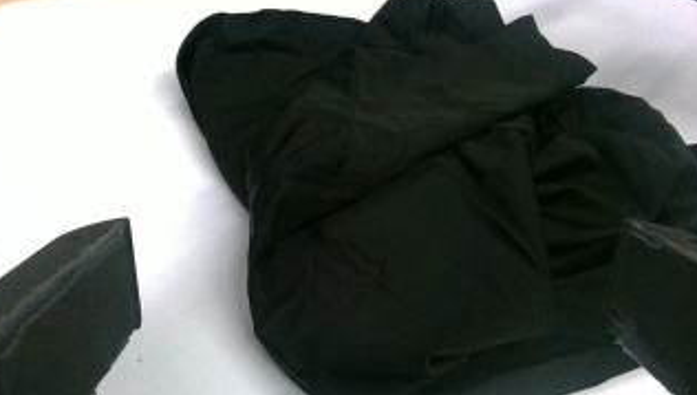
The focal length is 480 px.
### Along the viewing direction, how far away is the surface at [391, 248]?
about 187 millimeters

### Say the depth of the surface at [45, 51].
about 273 millimeters

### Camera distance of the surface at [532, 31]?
about 290 millimeters

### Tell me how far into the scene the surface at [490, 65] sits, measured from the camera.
about 261 millimeters

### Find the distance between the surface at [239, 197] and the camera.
about 217 millimeters

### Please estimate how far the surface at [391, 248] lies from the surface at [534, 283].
about 54 millimeters

